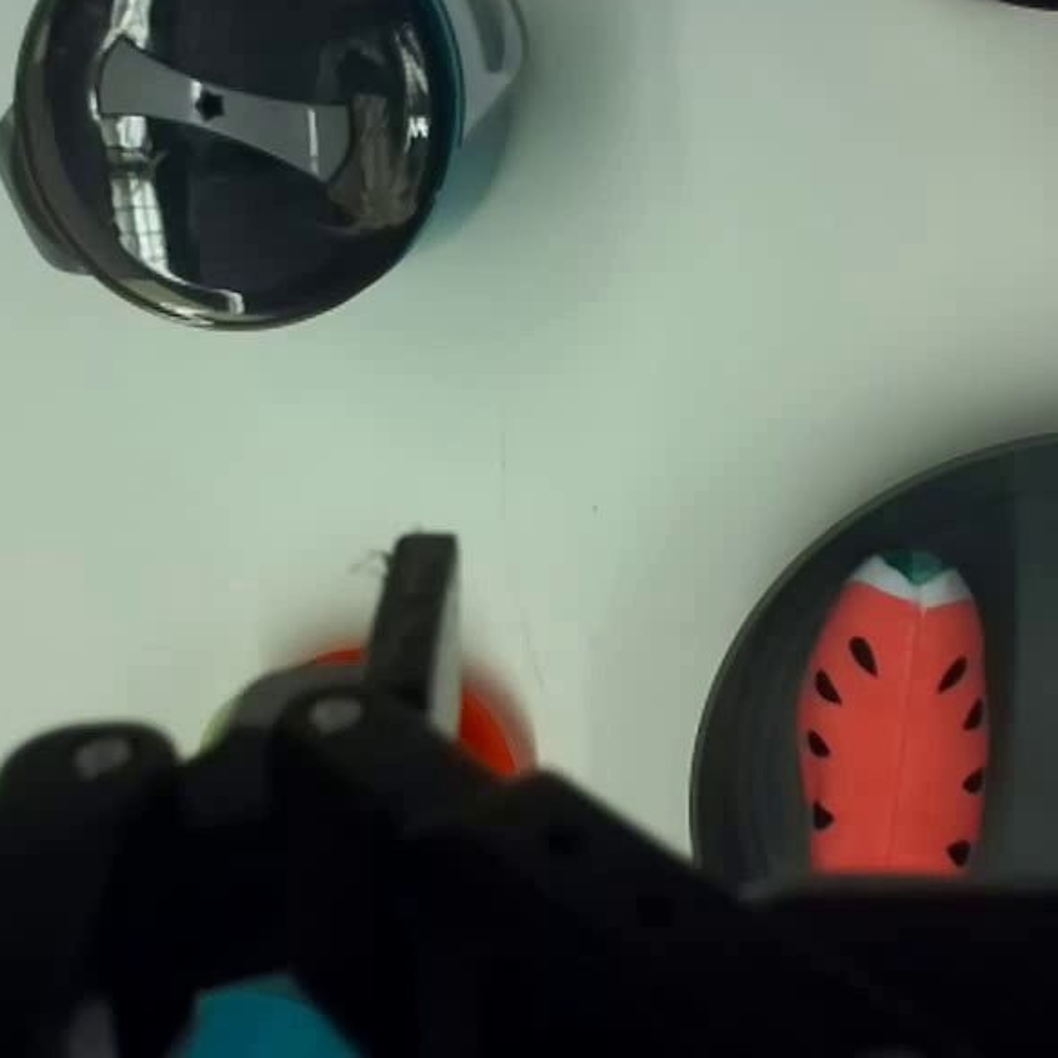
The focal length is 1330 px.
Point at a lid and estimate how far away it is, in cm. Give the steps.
Pixel: (237, 97)
Edge pixels: (38, 5), (436, 189)
Size in the image = sqrt((436 - 38)**2 + (189 - 5)**2) = 438 px
Real size ~ 11.0 cm
Depth = focal length * real size / size in the image = 1330 * 11.0 / 438 = 33.4 cm
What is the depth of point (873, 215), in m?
0.394
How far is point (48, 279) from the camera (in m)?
0.455
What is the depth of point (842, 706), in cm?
36.3
